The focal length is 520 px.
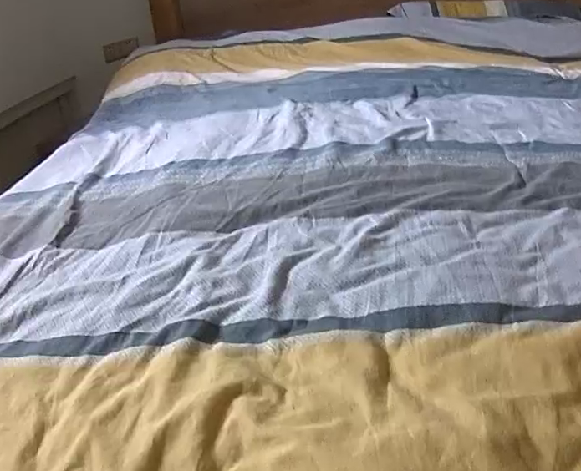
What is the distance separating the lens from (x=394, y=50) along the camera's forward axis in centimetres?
145.7

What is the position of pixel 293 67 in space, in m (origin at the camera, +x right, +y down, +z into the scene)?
(-0.002, -0.502, 1.475)

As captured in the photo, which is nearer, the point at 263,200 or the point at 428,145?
the point at 263,200

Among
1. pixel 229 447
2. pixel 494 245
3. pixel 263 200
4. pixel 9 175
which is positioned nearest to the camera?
pixel 229 447

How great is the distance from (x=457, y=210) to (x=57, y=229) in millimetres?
523

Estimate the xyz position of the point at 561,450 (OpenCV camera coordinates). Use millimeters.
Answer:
(159, 121, 253)

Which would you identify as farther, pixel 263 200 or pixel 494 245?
pixel 263 200

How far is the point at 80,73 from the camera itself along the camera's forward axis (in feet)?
6.975

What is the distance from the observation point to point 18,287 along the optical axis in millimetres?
545

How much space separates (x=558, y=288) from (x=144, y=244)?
0.441 meters

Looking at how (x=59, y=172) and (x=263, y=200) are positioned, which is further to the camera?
(x=59, y=172)

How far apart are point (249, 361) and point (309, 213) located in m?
0.245

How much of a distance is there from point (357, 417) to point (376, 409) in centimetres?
1.4

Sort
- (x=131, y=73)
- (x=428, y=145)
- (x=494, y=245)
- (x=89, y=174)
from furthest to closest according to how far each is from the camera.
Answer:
(x=131, y=73), (x=89, y=174), (x=428, y=145), (x=494, y=245)

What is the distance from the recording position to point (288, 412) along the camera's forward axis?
12.63 inches

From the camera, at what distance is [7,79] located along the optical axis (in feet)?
5.589

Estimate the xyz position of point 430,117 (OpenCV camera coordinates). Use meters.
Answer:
(0.244, -0.223, 0.902)

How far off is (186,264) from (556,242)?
0.376 metres

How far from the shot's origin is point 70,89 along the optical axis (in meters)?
2.128

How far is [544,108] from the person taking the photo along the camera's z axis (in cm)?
92.1

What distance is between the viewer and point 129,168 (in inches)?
34.44

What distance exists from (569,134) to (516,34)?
94.4 cm

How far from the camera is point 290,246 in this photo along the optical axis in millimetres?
521
